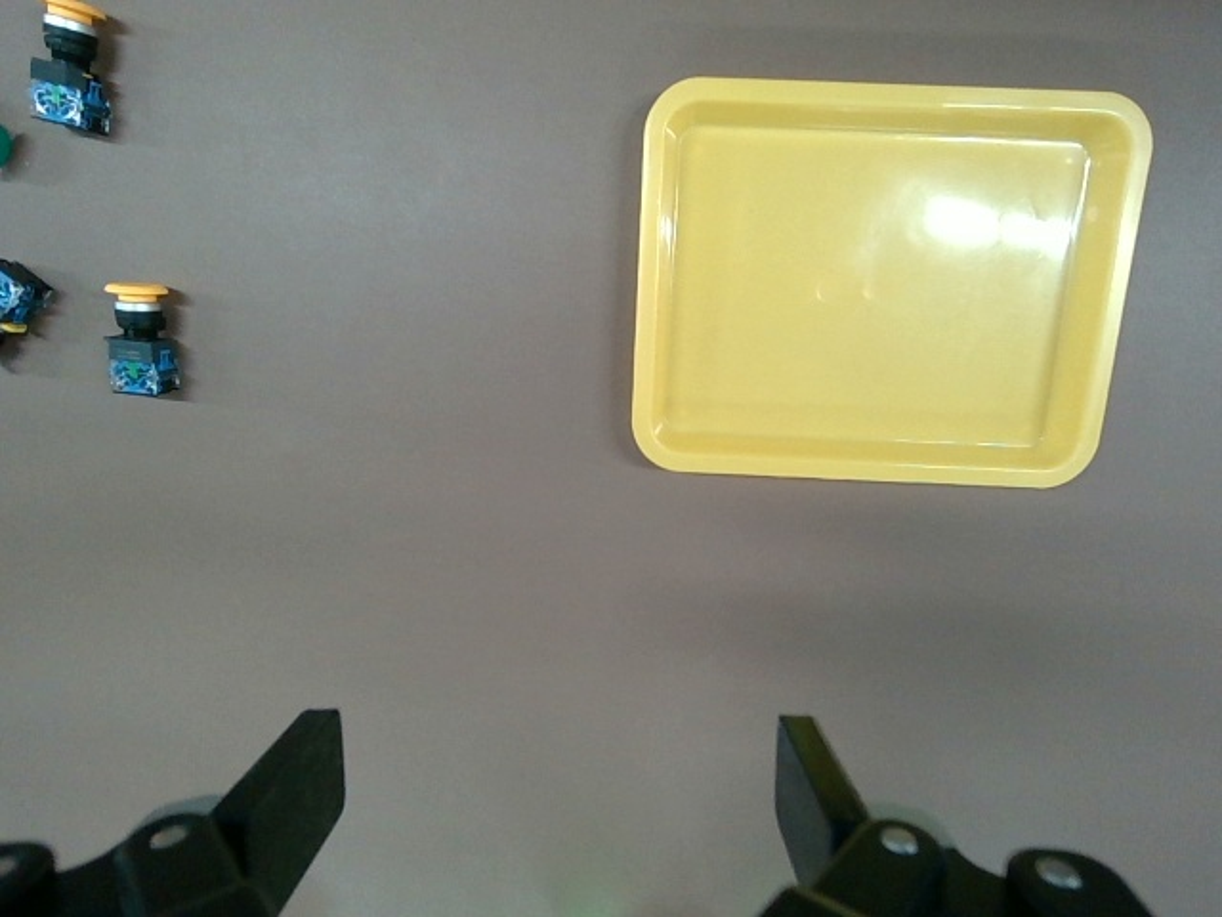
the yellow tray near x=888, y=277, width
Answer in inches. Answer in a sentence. The true width of the yellow tray near x=888, y=277 is 13.2 inches.
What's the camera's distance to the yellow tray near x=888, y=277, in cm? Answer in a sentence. The distance between the lens and the yellow tray near x=888, y=277 is 52.8 centimetres.
